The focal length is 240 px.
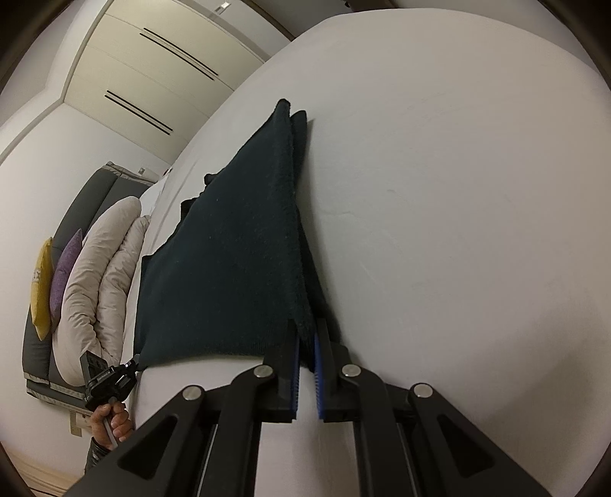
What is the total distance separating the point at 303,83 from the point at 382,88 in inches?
7.82

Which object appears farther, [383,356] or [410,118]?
[410,118]

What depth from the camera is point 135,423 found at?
0.265 meters

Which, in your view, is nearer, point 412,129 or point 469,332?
point 469,332

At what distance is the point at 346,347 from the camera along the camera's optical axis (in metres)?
0.095

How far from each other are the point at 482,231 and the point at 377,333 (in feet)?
0.209

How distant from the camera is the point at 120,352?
55.7cm

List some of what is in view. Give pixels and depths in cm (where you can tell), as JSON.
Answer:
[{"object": "sheet", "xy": [458, 229], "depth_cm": 8.5}, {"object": "wardrobe", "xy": [153, 77]}]

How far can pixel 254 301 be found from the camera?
155 millimetres

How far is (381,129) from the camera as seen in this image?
0.140 meters

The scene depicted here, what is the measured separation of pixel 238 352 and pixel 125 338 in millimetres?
711

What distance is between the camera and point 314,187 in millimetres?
164

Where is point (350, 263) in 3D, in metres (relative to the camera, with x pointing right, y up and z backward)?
(0.023, -0.001, -0.118)

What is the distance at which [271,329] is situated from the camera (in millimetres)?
137

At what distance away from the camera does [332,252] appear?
0.425 feet

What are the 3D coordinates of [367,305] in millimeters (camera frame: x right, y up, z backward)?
(28, -20, -103)

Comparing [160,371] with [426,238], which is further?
[160,371]

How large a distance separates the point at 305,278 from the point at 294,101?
0.279 m
